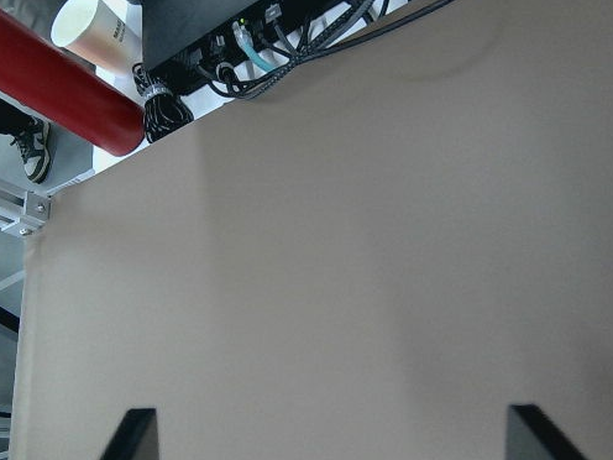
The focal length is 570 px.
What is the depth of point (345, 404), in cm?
31.8
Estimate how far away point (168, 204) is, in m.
0.452
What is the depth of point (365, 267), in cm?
34.1
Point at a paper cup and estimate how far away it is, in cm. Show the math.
Location: (88, 29)
Edge pixels: (88, 59), (112, 12)
Span in the image = √((112 - 88)² + (59 - 12)²) = 53 px
True span ≈ 5.6 cm
Distance = focal length · true span / span in the image = 570 · 5.6 / 53 = 60.2 cm
